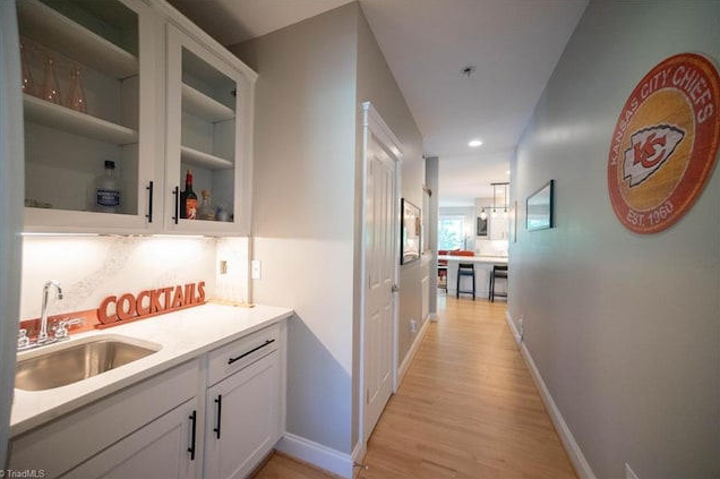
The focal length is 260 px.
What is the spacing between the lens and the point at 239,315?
155cm

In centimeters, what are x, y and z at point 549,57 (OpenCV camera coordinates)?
(144, -138, 201)

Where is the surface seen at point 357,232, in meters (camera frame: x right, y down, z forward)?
(-0.02, -0.04, 1.55)

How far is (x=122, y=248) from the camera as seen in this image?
1.40m

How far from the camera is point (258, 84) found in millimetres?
1742

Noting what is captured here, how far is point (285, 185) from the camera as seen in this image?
1.66m

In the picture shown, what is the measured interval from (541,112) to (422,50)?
4.61 ft

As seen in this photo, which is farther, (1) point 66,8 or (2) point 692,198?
(1) point 66,8

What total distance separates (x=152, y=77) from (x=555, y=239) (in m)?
2.70

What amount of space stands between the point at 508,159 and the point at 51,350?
18.5ft

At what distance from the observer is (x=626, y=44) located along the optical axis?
118 cm

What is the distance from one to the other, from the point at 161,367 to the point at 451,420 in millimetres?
1989

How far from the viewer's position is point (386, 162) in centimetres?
210

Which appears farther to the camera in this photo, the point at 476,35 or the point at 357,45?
the point at 476,35

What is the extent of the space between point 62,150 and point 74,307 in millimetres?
707

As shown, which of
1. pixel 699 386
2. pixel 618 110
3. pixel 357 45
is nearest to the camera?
pixel 699 386

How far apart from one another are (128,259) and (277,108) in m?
1.23

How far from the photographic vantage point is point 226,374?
4.13 ft

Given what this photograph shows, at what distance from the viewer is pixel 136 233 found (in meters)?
1.18

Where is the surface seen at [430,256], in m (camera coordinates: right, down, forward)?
(1.16, 0.28, 4.32)

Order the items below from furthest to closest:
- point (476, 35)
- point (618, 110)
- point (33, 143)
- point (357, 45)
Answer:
point (476, 35) > point (357, 45) > point (618, 110) > point (33, 143)

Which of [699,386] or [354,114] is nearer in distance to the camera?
[699,386]

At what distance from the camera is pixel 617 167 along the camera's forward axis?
121 centimetres
